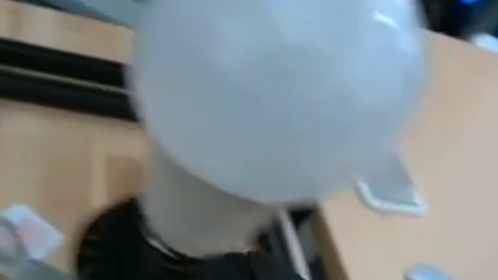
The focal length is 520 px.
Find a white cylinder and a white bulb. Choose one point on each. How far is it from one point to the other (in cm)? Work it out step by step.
White cylinder: at (206, 222), depth ≈ 11.4 cm
White bulb: at (277, 71), depth ≈ 8.8 cm
Offset across the image ≈ 3.0 cm
Depth offset = 11.4 - 8.8 = 2.6 cm
Total distance = √(offset across the image² + depth offset²) = √(3.0² + 2.6²) = 4.0 cm
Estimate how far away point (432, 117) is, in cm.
78.3
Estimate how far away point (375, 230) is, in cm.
53.4
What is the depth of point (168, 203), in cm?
11.6
